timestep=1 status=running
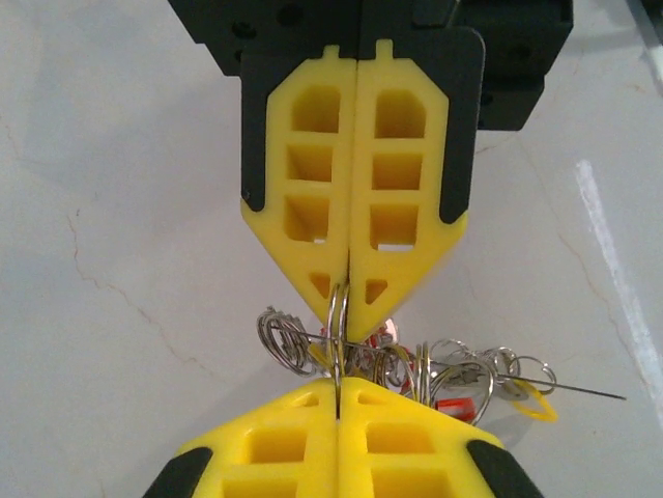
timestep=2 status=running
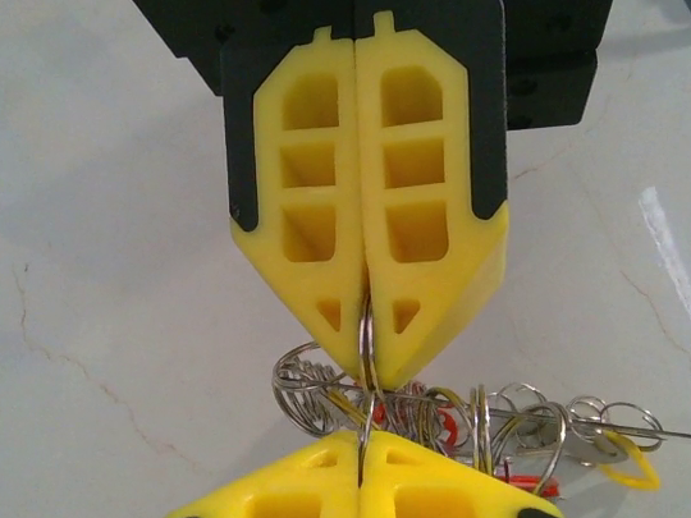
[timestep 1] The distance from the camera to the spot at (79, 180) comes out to 0.388 meters.
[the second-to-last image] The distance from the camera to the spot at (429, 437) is 0.067 meters.
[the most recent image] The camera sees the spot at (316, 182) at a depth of 0.100 meters.
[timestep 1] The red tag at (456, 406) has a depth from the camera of 0.233 meters.
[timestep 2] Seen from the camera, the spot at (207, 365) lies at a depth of 0.301 meters.
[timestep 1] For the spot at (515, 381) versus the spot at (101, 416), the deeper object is the spot at (101, 416).
